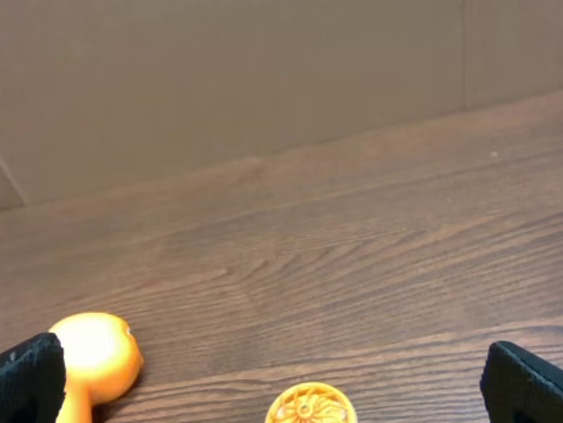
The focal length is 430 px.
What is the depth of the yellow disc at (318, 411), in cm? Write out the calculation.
Physical size ≈ 4.8 cm
Opposite edges: (268, 411), (354, 411)
Apparent size = 354 - 268 = 86 px
Distance = focal length * physical size / apparent size = 430 * 4.8 / 86 = 24.0 cm
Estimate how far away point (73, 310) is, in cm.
40.1
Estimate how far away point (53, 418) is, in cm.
9.1
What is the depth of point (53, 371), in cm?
9.1
